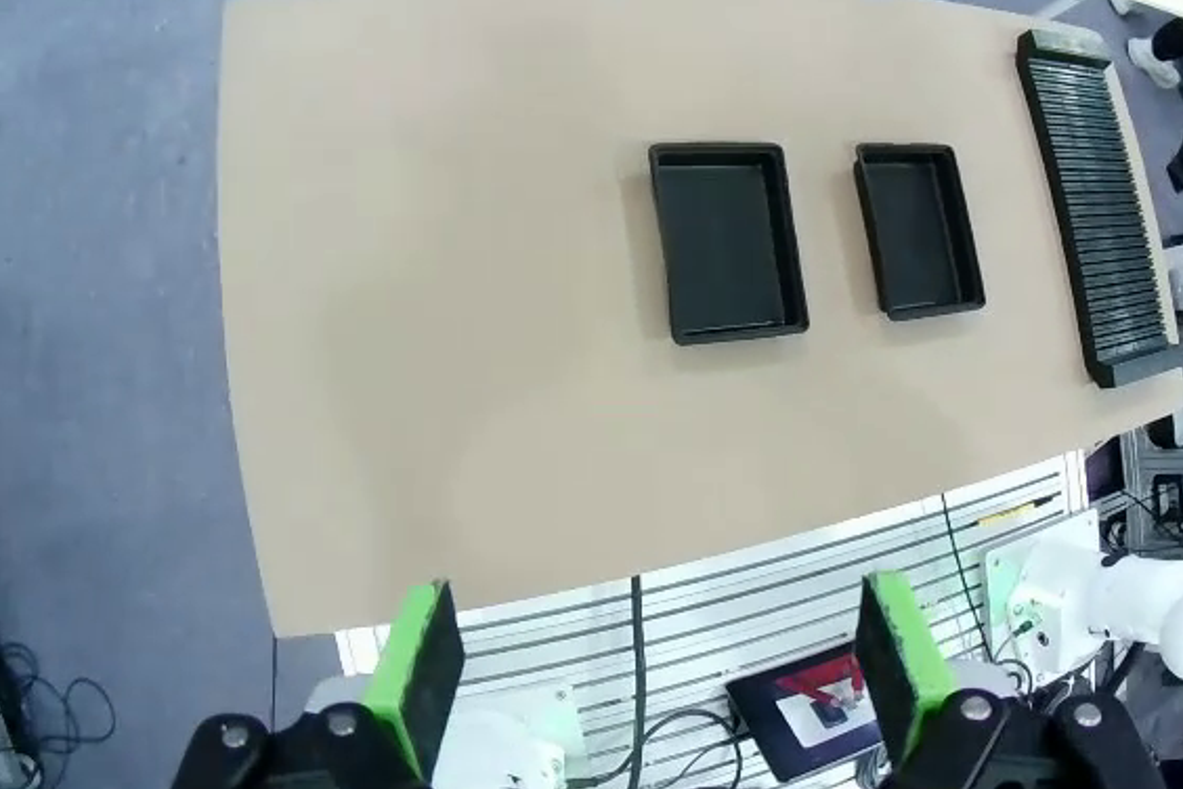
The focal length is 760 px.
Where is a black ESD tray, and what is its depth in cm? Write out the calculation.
Position in the image: (722, 194)
Edge pixels: (664, 247), (793, 230)
Span in pixels = √((793 - 664)² + (247 - 230)²) = 130 px
Actual span ≈ 12.9 cm
Distance = focal length · actual span / span in pixels = 760 · 12.9 / 130 = 75.4 cm
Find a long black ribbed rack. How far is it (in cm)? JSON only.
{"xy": [1062, 68], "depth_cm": 88.7}
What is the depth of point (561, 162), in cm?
68.1
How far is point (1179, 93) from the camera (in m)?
2.495
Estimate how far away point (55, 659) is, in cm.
114.6
